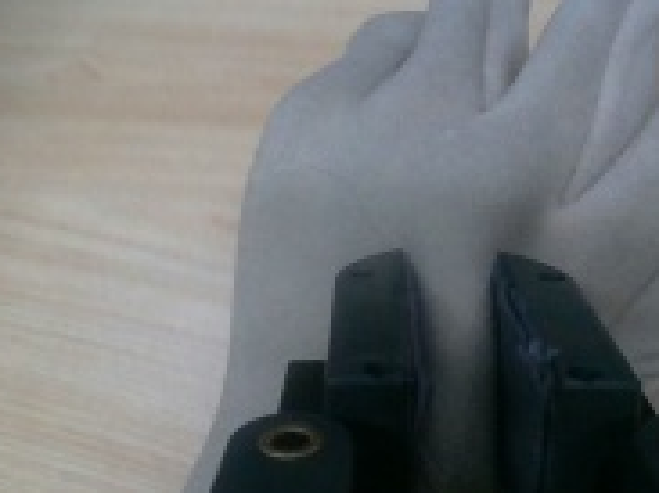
### Estimate the distance between the camera and the spot near <473, 109>.
141 millimetres

### Say how far the spot near <473, 109> is from the surface at <203, 224>.
121 millimetres

### At what distance from the camera does the surface at <462, 95> appear?
142 millimetres

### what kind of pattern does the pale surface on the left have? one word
Woodgrain

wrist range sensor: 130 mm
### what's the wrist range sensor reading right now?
The wrist range sensor reads 130 mm.

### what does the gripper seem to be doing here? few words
Reaching toward bare skin

### How far is the surface at <358, 325> away from the surface at <462, 95>?
69 millimetres

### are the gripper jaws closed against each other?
No, there's a clear gap between the jaws.

